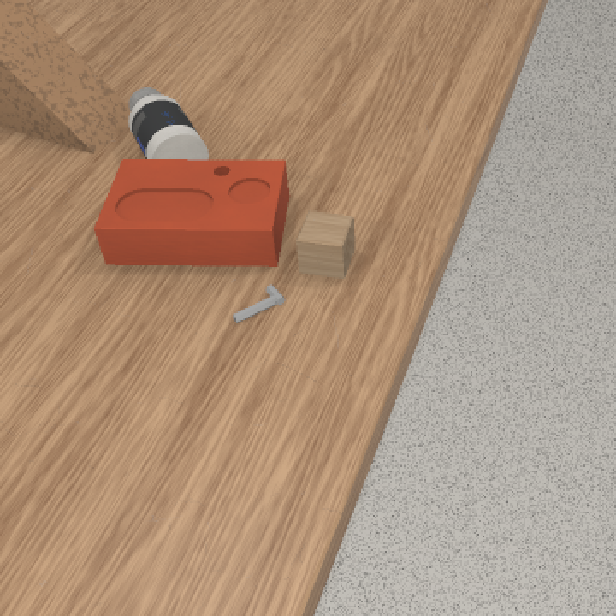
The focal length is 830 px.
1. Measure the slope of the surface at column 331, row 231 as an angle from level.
0 deg
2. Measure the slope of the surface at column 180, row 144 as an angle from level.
89 deg
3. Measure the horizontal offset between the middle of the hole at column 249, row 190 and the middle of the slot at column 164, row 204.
2.5 inches
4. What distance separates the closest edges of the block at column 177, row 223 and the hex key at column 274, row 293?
0.9 inches
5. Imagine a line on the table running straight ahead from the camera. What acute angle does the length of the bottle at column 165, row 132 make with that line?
20 deg
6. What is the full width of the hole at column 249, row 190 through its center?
1.2 inches
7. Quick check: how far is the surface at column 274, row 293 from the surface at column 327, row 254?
1.8 inches
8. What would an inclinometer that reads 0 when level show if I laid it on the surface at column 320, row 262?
90 deg
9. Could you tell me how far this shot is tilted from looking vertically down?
44 deg
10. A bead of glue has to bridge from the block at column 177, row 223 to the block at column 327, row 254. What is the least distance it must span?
0.7 inches
